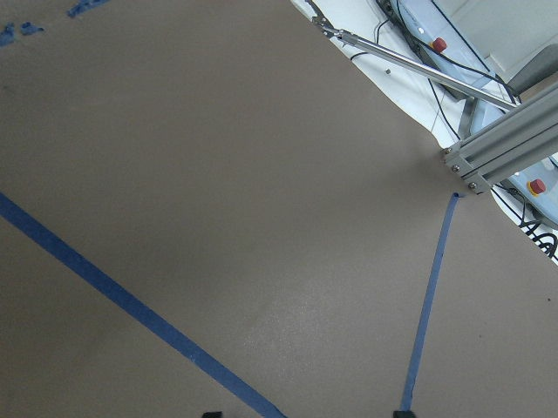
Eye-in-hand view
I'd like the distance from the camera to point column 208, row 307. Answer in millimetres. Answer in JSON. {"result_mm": 269}
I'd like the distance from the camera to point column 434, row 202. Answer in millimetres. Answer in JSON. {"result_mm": 466}
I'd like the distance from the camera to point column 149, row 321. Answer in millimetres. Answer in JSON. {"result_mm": 246}
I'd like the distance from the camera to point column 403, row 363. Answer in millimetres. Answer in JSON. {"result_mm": 338}
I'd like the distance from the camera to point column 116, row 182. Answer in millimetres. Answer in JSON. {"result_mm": 272}
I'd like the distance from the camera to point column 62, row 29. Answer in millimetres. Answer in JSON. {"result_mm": 301}
